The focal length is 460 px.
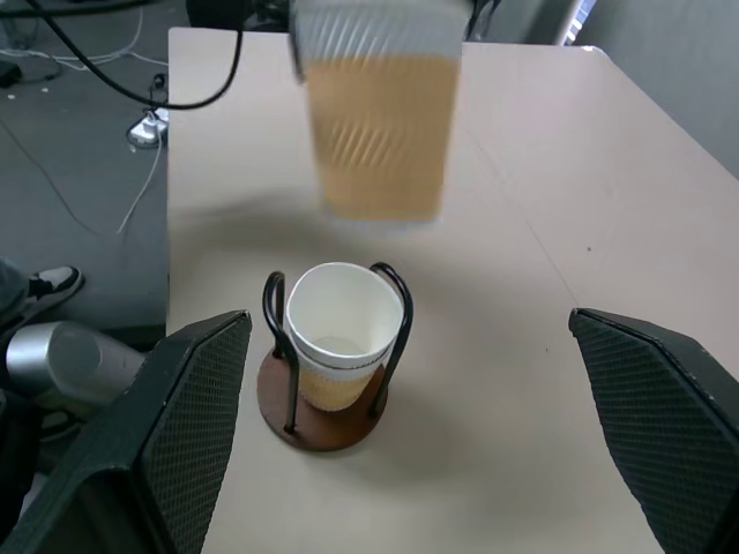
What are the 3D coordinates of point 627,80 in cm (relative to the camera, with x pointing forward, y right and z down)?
(83.8, 48.1, -36.7)

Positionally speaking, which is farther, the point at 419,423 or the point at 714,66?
the point at 714,66

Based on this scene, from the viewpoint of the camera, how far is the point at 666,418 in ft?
0.24

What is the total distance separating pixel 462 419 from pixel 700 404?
319 mm

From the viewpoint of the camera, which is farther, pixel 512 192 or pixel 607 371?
pixel 512 192

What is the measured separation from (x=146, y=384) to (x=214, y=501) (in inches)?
0.98

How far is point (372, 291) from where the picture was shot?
0.28 metres

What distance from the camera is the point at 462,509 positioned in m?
0.33

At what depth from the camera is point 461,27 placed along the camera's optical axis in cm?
18.7

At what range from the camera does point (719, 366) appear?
0.07 meters

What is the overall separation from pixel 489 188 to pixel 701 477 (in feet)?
1.71

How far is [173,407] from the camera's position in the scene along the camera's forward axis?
0.212 feet

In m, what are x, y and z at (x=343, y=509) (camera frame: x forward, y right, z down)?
(0.318, -0.015, 0.159)

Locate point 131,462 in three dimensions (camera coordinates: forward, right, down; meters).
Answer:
(0.056, -0.029, 0.022)

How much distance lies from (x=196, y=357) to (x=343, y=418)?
0.948 ft

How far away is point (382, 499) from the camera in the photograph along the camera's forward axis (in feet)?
1.07

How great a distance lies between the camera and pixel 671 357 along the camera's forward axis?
0.07 m

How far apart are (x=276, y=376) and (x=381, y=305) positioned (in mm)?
125

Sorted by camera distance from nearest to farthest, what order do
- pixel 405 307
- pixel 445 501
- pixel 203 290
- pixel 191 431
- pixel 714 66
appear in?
1. pixel 191 431
2. pixel 405 307
3. pixel 445 501
4. pixel 203 290
5. pixel 714 66

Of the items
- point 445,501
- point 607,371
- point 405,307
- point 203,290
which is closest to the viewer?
point 607,371

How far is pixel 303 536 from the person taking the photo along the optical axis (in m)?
0.30

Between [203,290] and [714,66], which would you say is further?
[714,66]

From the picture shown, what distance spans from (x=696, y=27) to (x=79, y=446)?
44.24 inches
